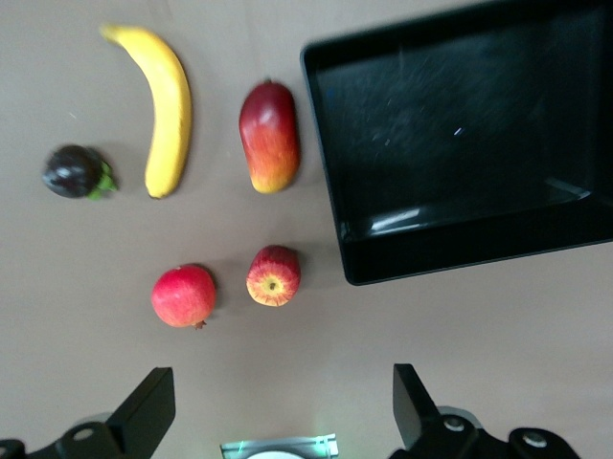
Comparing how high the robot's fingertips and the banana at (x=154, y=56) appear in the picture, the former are lower.
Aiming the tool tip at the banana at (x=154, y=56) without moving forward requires 6 inches to the left and 9 inches up.
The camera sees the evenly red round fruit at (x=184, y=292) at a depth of 18 inches.
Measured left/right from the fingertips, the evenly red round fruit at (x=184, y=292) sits 6 inches to the left.
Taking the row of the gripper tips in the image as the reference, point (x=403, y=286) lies above it.
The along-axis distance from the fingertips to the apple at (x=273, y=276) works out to 11 inches.
